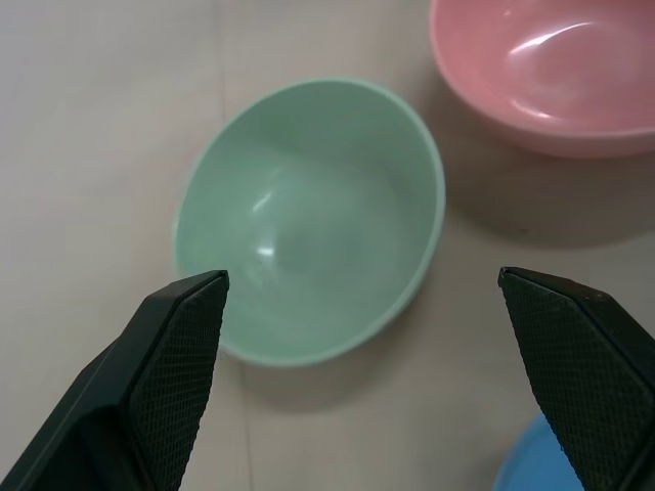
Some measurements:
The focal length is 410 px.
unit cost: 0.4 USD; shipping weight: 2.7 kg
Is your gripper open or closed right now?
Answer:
My gripper is open, with a wide gap between its two fingers.
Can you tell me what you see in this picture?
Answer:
I see a green bowl on a pale surface between my two black gripper fingers, with part of a pink bowl at the top right and part of a blue object at the bottom right.
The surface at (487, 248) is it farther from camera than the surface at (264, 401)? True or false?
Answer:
False.
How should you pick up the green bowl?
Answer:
I should grip it gently by the rim, with one finger inside and one outside, and keep it level as I lift.
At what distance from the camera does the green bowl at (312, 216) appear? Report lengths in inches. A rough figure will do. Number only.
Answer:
9
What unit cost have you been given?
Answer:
The unit cost is 0.4 USD.
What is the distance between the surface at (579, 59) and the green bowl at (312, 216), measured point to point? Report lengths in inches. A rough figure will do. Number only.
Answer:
6
